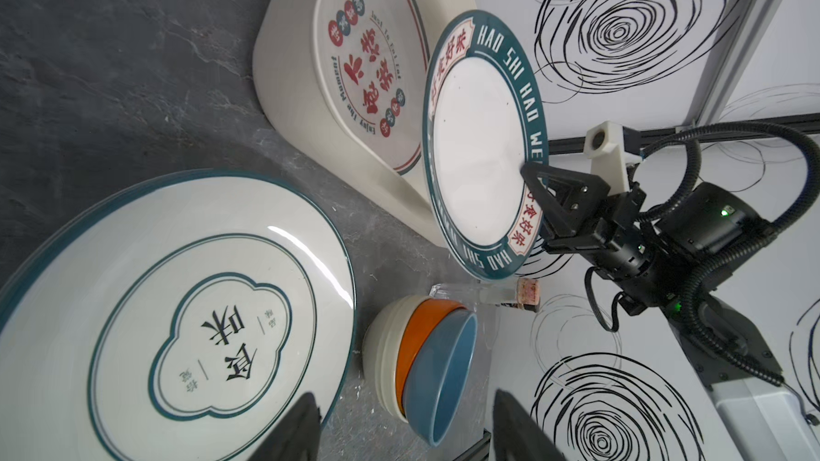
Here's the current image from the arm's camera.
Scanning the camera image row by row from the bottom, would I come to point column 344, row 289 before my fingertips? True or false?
False.
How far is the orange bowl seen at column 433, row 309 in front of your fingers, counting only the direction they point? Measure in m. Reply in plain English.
The approach depth from the fingertips to the orange bowl seen at column 433, row 309 is about 0.165 meters.
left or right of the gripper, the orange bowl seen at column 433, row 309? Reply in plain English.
To center on the orange bowl seen at column 433, row 309, the arm must translate right.
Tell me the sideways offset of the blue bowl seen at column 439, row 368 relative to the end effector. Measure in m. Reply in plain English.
With respect to the gripper tips, the lateral displacement of the blue bowl seen at column 439, row 368 is 0.028 meters right.
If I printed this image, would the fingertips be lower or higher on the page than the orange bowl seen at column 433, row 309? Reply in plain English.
In the image, the fingertips appear lower than the orange bowl seen at column 433, row 309.
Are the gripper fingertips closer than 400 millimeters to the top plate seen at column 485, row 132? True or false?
True
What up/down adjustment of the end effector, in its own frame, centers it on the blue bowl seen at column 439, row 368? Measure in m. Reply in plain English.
The gripper's vertical error to the blue bowl seen at column 439, row 368, expressed in its own frame, is 0.117 meters down.
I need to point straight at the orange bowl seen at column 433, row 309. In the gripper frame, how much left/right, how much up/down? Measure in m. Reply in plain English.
The sideways and vertical offset from the gripper's axis to the orange bowl seen at column 433, row 309 is 0.027 meters right and 0.105 meters down.
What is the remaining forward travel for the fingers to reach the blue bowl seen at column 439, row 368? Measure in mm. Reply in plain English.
Only counting the approach direction, the blue bowl seen at column 439, row 368 is forward of the fingertip plane by 113 millimeters.
